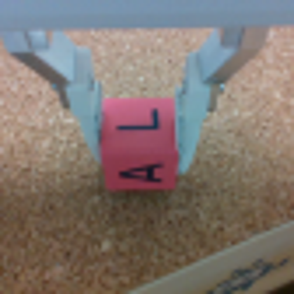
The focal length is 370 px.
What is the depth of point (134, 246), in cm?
17.7
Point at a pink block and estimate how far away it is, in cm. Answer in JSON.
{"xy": [138, 152], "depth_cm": 17.0}
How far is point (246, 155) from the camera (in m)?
0.208
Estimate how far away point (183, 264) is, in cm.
17.4
